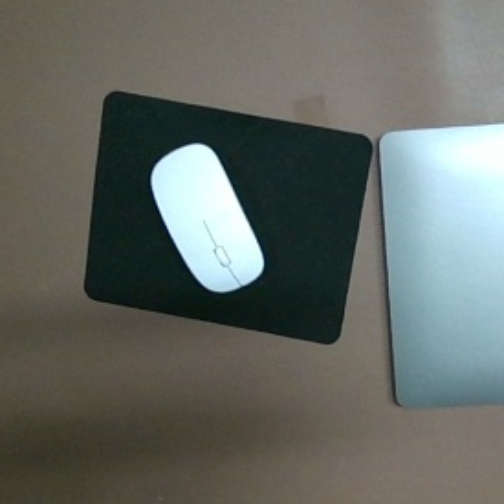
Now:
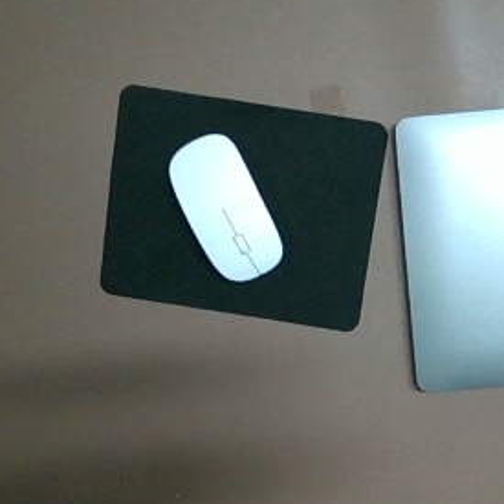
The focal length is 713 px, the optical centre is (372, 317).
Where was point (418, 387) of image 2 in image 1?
[398, 403]
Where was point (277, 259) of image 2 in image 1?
[258, 271]
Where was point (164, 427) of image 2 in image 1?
[146, 432]
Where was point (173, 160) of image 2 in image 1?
[155, 169]
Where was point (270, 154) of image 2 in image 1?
[253, 165]
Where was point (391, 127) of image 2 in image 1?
[375, 140]
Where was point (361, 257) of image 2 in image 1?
[344, 271]
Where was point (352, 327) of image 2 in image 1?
[333, 340]
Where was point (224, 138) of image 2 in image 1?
[206, 147]
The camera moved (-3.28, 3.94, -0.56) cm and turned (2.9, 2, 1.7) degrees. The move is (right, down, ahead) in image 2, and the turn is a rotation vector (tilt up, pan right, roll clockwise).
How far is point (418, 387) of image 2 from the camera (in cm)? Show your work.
Match in image 1: (398, 403)
Lens distortion: small
Without the rotation = (398, 403) rotated by (-2.9, -2, -1.7) degrees = (376, 439)
Shift in y = 439 - 387 = 52 px
Pixels from centre = 439 - 317 = 122 px
Depth = (focal length × move down - pixels from centre × move ahead) / shift = (713 × 3.94 - 122 × (-0.56)) / 52 = (2809.22 - (-68.32)) / 52 = 2877.54 / 52 = 55.3 cm
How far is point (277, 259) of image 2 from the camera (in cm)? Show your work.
Match in image 1: (258, 271)
Lens distortion: small
Without the rotation = (258, 271) rotated by (-2.9, -2, -1.7) degrees = (232, 311)
Shift in y = 311 - 259 = 52 px
Pixels from centre = 311 - 317 = -6 px
Depth = (focal length × move down - pixels from centre × move ahead) / shift = (713 × 3.94 - (-6) × (-0.56)) / 52 = (2809.22 - 3.36) / 52 = 2805.86 / 52 = 54.0 cm
